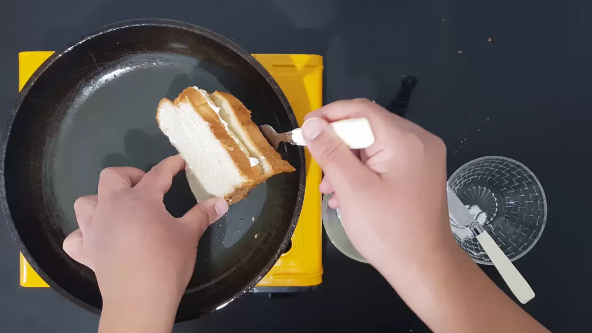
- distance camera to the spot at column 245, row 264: 41.2cm.
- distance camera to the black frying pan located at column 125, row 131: 42.1cm.
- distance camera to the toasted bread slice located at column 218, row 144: 36.2cm.
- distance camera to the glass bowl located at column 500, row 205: 43.3cm.
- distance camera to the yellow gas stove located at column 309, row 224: 42.8cm.
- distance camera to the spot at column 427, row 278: 30.7cm.
